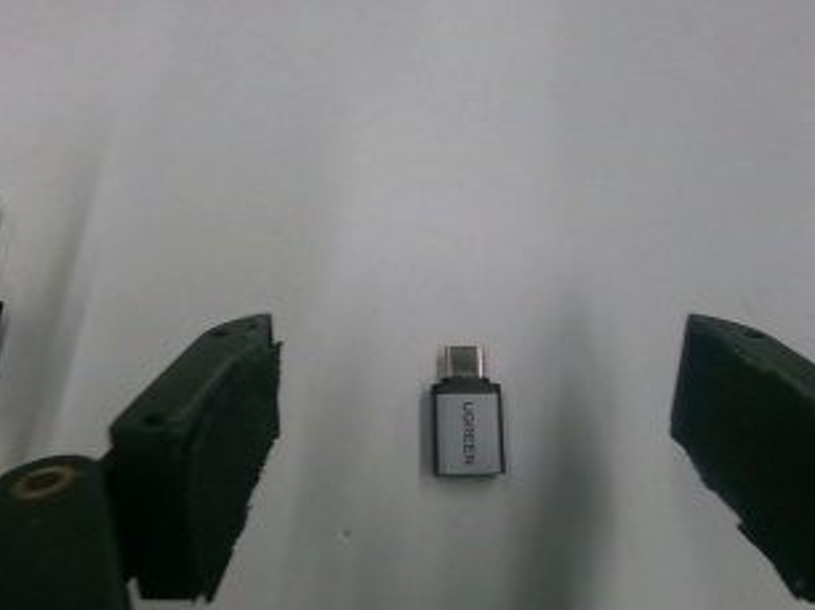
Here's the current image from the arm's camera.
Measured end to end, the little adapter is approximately 3 cm.
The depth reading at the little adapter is 12 cm.
